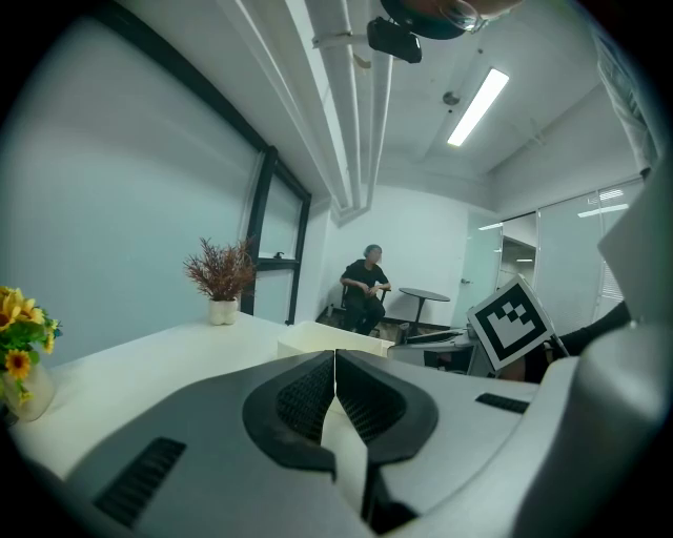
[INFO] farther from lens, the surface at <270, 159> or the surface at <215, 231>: The surface at <270, 159>
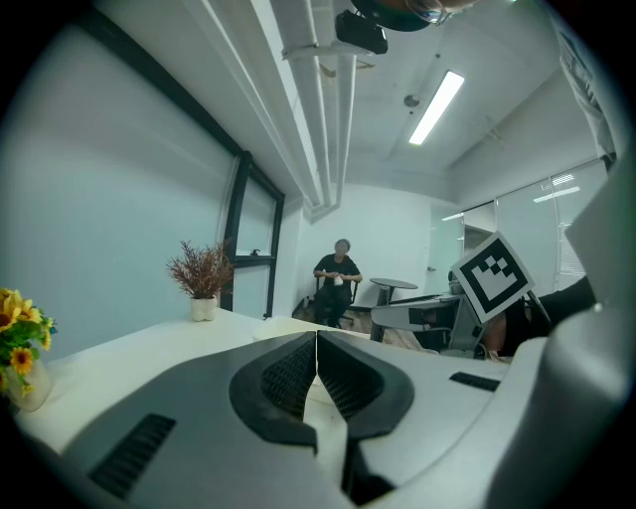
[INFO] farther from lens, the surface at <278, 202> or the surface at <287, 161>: The surface at <278, 202>
